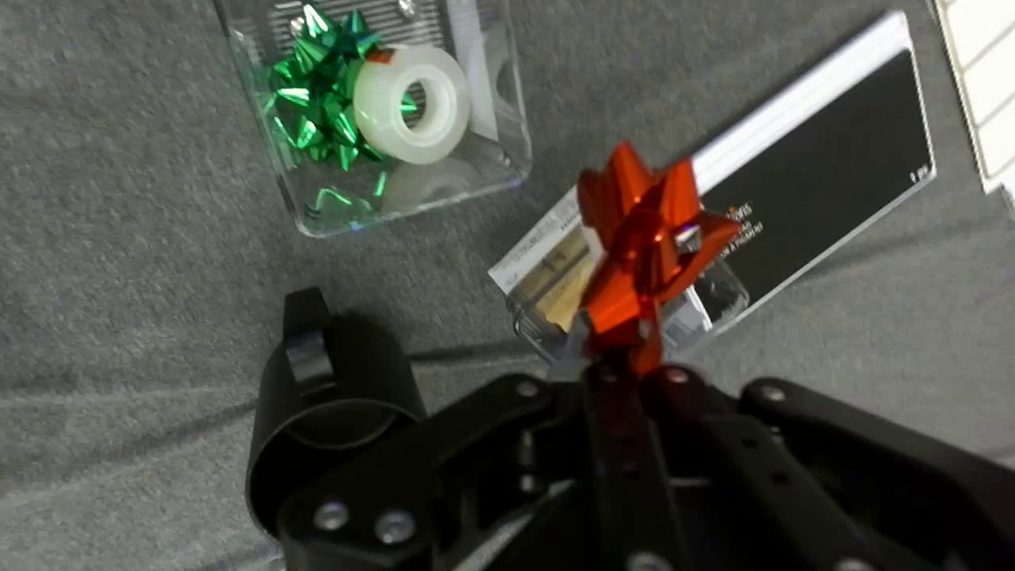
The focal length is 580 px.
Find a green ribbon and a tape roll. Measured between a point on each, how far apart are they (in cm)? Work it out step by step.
Green ribbon: pixel (312, 80), depth ~ 26.5 cm
Tape roll: pixel (417, 64), depth ~ 26.5 cm
Difference across the image ~ 4.9 cm
Depth difference = 26.5 - 26.5 = 0.0 cm
Distance = sqrt(difference across the image**2 + depth difference**2) = sqrt(4.9**2 + 0.0**2) = 4.9 cm
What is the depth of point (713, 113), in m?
0.357
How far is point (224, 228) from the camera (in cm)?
30.0
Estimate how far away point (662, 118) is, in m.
0.348
